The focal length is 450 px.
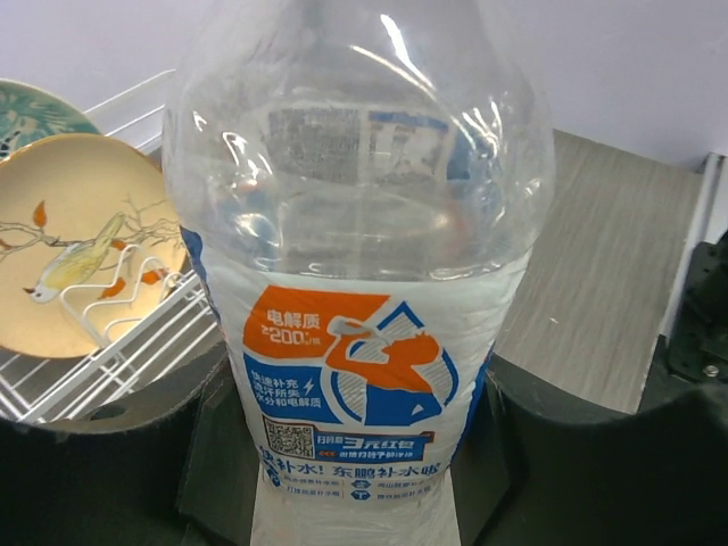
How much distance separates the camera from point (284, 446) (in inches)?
3.65

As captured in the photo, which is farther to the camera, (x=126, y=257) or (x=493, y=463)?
(x=126, y=257)

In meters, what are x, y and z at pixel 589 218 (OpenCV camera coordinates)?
(0.287, -0.072, 0.568)

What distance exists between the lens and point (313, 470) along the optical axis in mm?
96

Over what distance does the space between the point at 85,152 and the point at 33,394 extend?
23.1cm

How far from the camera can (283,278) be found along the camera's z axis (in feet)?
0.224

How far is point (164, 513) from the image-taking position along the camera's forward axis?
0.225 feet

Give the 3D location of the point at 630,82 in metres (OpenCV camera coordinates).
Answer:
(0.378, -0.275, 0.629)

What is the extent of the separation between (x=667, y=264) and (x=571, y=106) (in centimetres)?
30.8

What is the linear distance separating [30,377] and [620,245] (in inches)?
25.78

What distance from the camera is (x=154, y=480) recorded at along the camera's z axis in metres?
0.065

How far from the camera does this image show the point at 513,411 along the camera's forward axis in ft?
0.249

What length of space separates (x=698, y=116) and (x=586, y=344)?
0.410 metres

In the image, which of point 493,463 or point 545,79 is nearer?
point 493,463

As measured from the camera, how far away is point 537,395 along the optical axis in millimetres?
83

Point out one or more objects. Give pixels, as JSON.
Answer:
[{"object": "water bottle", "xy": [358, 228]}]

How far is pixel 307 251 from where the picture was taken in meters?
0.070
